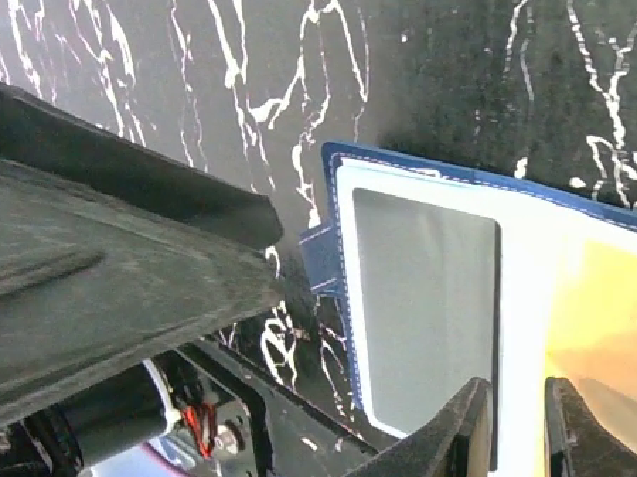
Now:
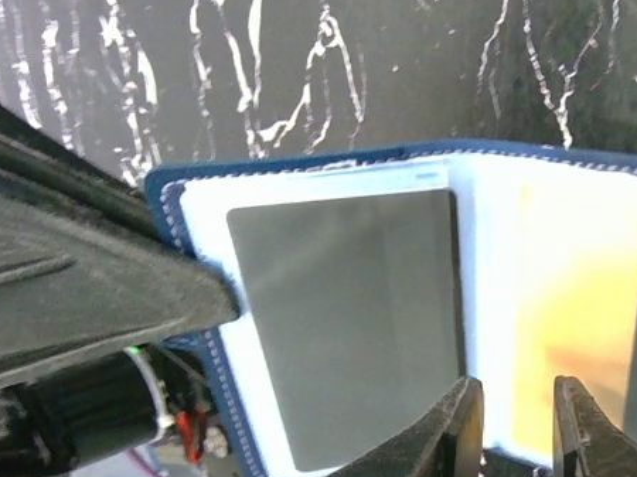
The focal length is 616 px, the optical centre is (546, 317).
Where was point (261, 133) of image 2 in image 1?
[252, 113]
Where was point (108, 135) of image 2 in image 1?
[86, 109]
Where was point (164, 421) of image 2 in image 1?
[172, 416]
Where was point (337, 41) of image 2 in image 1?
[333, 5]
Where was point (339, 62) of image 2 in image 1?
[336, 31]
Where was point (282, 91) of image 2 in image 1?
[273, 64]
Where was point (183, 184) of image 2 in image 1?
moved
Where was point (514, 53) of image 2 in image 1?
[551, 21]
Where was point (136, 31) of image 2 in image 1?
out of view
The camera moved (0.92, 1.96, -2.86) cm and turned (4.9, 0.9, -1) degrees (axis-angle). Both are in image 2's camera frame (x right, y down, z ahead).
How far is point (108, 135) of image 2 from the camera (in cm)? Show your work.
Same point in image 1: (86, 109)
Lens distortion: too large to triangulate
Depth by eye ≈ 35.0 cm
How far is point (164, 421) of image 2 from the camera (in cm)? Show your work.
Same point in image 1: (172, 416)
Lens distortion: small
Without the rotation = (172, 416) rotated by (-4.9, -0.9, 1) degrees = (150, 465)
Shift in y = 465 − 421 = 44 px
Pixels from centre = 465 − 317 = 148 px
Depth = (focal length × move down − pixels from centre × move ahead) ÷ shift = (616 × 1.96 − 148 × (-2.86)) ÷ 44 = (1207.36 − (-423.28)) ÷ 44 = 1630.64 ÷ 44 = 37.1 cm
